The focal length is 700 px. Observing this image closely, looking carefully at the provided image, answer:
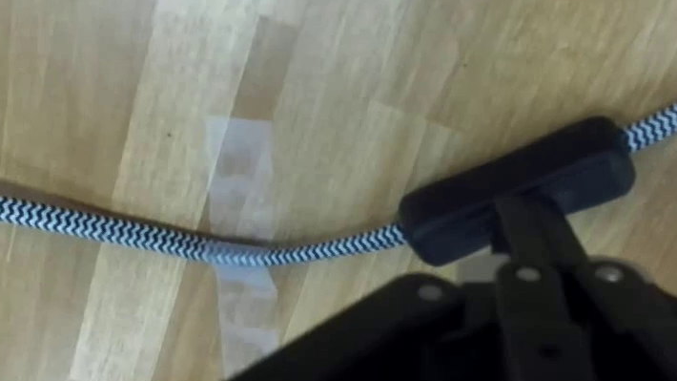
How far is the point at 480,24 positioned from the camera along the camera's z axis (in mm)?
163

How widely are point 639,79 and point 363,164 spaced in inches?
2.82

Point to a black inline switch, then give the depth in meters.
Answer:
[452,215], 0.166 meters

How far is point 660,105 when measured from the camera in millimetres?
163

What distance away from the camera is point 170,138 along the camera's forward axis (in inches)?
7.49

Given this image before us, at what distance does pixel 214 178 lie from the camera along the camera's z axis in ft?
0.630

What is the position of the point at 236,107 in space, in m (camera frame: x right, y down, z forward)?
(-0.026, -0.022, 0.183)

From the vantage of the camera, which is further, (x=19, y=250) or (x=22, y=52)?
(x=19, y=250)

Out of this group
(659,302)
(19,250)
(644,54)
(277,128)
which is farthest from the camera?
(19,250)

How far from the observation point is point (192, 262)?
0.668 ft

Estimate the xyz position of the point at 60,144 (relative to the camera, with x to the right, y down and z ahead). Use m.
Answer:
(-0.075, -0.013, 0.197)

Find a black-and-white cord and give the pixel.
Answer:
(81, 224)

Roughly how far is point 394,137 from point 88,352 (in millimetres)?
119

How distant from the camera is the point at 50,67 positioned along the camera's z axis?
0.620 ft

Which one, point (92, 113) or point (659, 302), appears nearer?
point (659, 302)

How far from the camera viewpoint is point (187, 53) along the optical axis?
0.592 ft

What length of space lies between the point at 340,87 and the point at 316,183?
2.7 cm

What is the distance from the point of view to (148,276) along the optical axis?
0.685ft

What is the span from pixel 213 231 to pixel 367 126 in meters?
0.054
